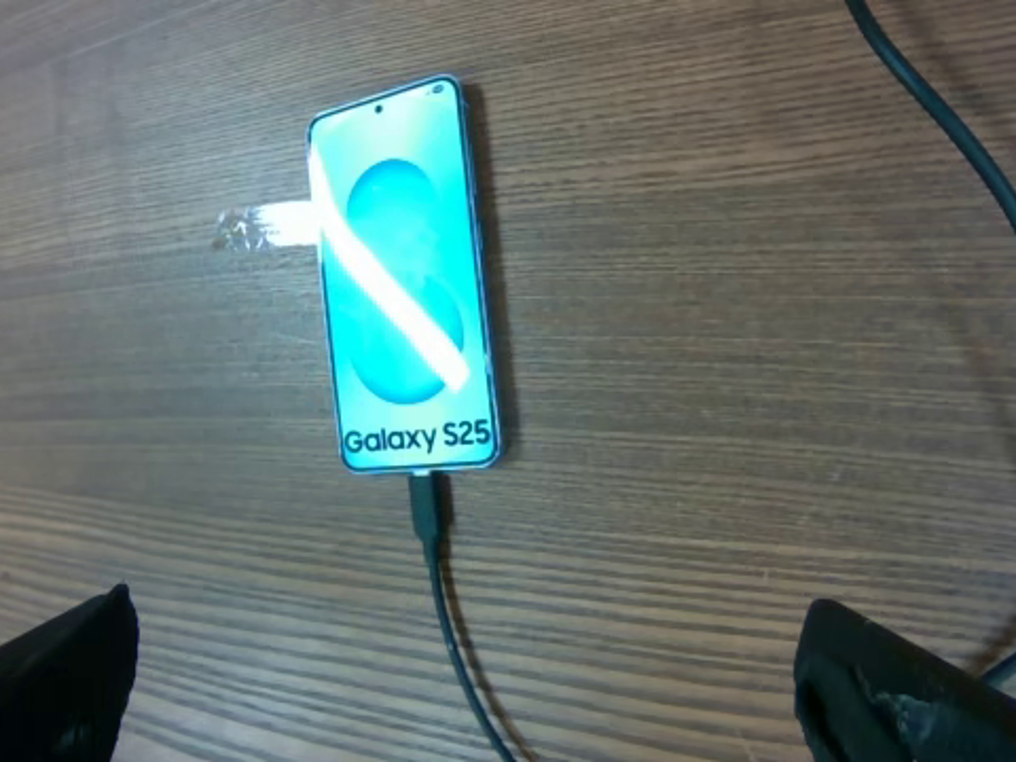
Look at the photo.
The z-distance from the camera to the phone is 26.5 centimetres.
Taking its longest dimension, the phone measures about 14.6 centimetres.
